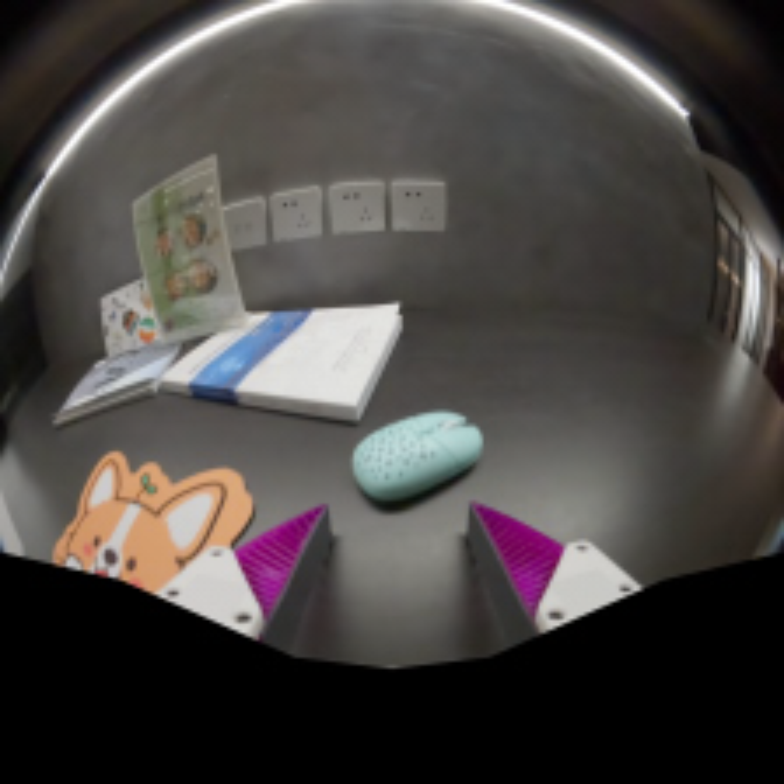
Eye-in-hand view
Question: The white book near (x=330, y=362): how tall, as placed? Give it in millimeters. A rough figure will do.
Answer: It's 34 millimetres tall.

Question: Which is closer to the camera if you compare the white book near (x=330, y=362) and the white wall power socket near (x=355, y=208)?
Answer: The white book is closer to the camera.

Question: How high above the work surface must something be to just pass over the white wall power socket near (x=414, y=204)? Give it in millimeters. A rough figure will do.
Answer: Its top is 231 millimetres up.

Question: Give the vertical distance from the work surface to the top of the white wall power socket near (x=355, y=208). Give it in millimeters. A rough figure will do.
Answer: It reaches 229 millimetres.

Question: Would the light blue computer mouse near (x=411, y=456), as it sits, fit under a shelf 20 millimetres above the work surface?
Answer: no

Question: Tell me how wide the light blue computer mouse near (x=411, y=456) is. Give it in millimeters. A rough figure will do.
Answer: Somewhere near 50 millimetres.

